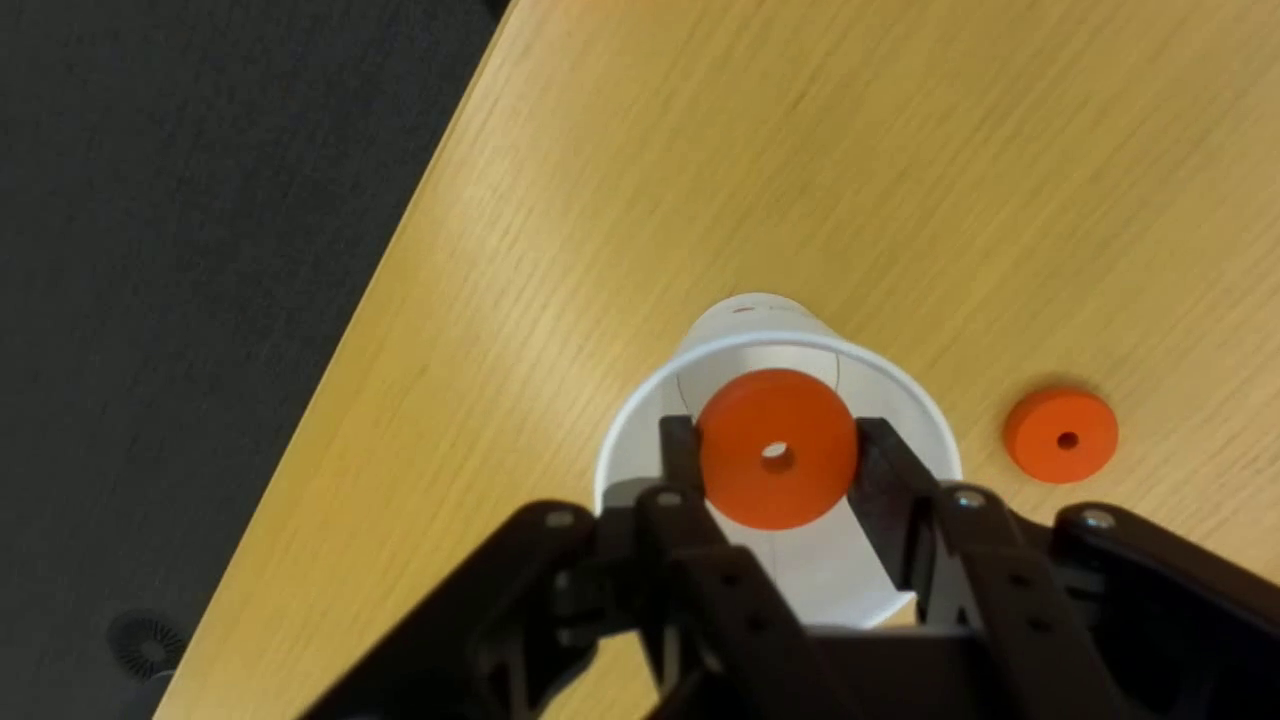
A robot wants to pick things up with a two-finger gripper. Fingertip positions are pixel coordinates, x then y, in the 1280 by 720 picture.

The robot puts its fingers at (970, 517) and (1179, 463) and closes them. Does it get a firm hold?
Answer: No

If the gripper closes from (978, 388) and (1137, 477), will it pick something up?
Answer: Yes

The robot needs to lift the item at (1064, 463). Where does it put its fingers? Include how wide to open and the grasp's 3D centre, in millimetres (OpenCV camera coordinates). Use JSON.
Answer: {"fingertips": [[991, 480], [1127, 379]], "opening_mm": 60, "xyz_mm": [154, 26, 276]}

